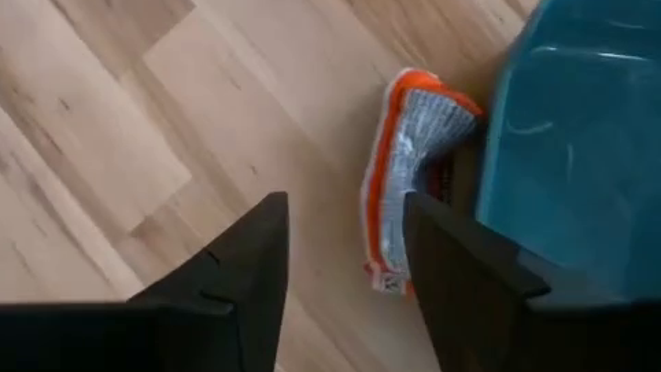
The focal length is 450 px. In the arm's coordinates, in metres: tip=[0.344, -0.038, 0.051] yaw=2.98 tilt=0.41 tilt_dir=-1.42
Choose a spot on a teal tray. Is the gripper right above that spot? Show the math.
Teal tray: pixel (610, 179)
Where the gripper would land: (358, 193)
Gap right in the picture ≈ 0.089 m
Gap up in the picture ≈ 0.004 m
Picture right, in the arm's axes = (cos(yaw), sin(yaw)) = (cos(2.98), sin(2.98)) = (-0.987, 0.161)
Picture up, in the arm's axes = (-sin(yaw), cos(yaw)) = (-0.161, -0.987)
Move = gap right × picture right + gap up × picture up = 0.089 × (-0.987, 0.161) + 0.004 × (-0.161, -0.987) = (-0.088, 0.010) m
Target = tip + move = (0.344, -0.038) + (-0.088, 0.010) = (0.256, -0.028) m
Length of the move = √((-0.088)² + 0.010²) = 0.089 m
Lined up (within 0.02 m)? 0.089 ≥ 0.02, so no
